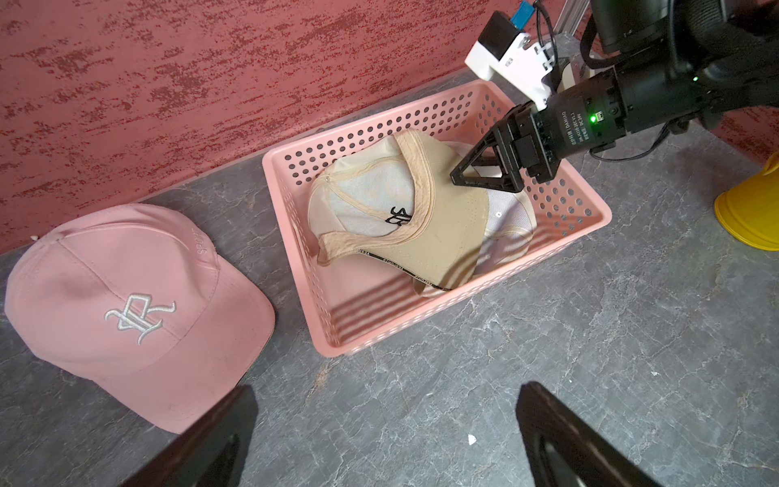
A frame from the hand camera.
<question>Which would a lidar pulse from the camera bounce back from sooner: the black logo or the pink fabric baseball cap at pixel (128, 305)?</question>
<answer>the pink fabric baseball cap</answer>
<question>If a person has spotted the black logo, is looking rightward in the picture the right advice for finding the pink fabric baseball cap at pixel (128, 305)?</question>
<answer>no</answer>
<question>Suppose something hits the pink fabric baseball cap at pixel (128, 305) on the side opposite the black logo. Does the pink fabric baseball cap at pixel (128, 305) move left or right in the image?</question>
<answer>right</answer>
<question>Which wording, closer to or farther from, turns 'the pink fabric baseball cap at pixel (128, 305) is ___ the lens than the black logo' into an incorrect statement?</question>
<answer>farther from</answer>
